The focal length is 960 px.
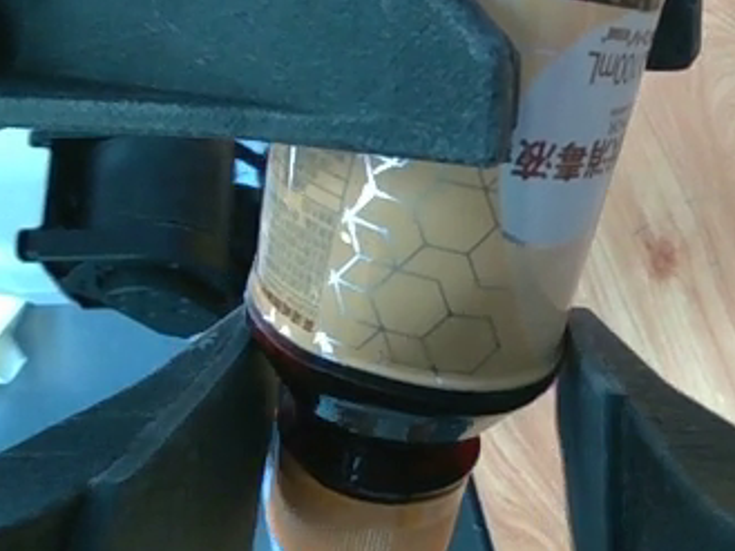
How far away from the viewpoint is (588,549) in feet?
0.365

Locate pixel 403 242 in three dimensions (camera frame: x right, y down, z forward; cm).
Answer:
(0.4, -0.4, 11.0)

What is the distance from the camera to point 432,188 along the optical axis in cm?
10.6

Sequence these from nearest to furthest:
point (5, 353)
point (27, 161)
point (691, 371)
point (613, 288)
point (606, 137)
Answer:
point (606, 137) < point (691, 371) < point (613, 288) < point (27, 161) < point (5, 353)

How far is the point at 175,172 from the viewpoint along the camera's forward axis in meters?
0.384

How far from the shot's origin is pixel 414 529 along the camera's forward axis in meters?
0.131

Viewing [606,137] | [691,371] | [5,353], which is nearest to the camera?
[606,137]

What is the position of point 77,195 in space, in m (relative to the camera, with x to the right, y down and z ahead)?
(-0.111, -0.032, 0.380)

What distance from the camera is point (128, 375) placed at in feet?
2.067

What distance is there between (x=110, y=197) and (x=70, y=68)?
265 mm

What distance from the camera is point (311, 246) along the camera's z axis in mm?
116

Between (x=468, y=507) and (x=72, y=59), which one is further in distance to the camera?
(x=468, y=507)

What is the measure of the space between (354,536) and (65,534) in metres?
0.064

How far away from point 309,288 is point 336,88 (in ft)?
0.095

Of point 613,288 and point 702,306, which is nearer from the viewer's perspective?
point 702,306

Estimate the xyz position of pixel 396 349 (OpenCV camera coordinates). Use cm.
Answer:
(0.4, 0.9, 11.5)

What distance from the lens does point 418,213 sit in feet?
0.354

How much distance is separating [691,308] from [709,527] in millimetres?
281

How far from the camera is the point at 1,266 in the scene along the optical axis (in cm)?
37.6

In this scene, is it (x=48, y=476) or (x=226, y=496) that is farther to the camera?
(x=226, y=496)

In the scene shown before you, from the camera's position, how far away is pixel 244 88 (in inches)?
4.12

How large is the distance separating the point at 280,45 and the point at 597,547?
6.3cm

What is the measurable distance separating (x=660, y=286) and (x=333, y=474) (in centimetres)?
24.3
